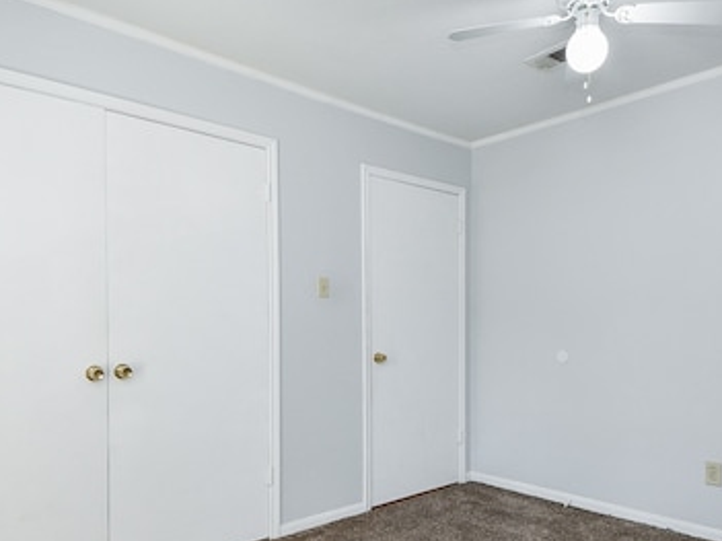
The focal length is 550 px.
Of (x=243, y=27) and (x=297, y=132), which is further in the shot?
(x=297, y=132)

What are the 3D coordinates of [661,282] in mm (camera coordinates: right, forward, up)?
(1680, 2913, -73)

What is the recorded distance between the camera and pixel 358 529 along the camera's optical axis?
2957 mm

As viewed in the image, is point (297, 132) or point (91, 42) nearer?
point (91, 42)

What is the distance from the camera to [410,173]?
12.1 ft

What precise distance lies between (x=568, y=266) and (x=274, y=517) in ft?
7.46

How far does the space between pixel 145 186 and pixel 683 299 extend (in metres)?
2.77

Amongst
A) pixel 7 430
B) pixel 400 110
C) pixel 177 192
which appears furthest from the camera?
pixel 400 110

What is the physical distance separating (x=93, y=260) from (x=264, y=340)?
0.88m

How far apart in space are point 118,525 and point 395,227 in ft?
7.26

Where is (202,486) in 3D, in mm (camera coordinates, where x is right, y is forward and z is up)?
(-761, 2707, -1071)

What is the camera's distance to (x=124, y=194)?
2638 mm

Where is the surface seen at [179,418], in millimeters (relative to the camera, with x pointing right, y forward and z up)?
(-846, 2679, -720)

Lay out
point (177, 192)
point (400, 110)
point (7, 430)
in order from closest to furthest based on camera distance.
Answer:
point (7, 430), point (177, 192), point (400, 110)

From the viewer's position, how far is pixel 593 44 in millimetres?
1838

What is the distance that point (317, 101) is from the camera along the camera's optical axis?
329 centimetres

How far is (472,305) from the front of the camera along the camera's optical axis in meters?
3.93

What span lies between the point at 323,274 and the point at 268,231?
40cm

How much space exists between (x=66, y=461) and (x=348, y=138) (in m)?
2.21

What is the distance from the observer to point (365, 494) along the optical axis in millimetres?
3250

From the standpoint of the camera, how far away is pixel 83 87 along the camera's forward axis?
257cm

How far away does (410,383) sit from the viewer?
357cm

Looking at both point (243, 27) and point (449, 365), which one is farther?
point (449, 365)
